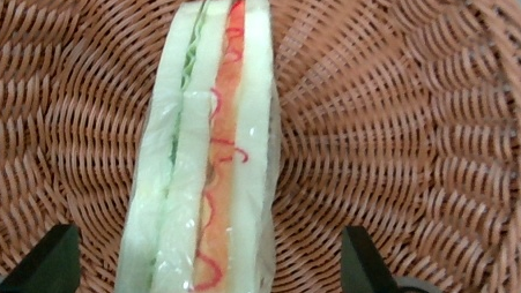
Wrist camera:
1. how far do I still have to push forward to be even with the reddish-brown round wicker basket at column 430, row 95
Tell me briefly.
82 mm in the pointing direction.
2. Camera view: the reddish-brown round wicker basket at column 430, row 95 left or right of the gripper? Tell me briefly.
Right.
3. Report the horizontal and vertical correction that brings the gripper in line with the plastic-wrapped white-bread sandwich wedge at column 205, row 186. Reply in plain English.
3 mm to the left and 19 mm up to line up with the plastic-wrapped white-bread sandwich wedge at column 205, row 186.
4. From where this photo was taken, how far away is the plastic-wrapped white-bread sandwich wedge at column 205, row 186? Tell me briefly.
It's about 157 mm away.
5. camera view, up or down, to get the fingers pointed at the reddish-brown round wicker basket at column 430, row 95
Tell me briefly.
Up, in the camera frame.
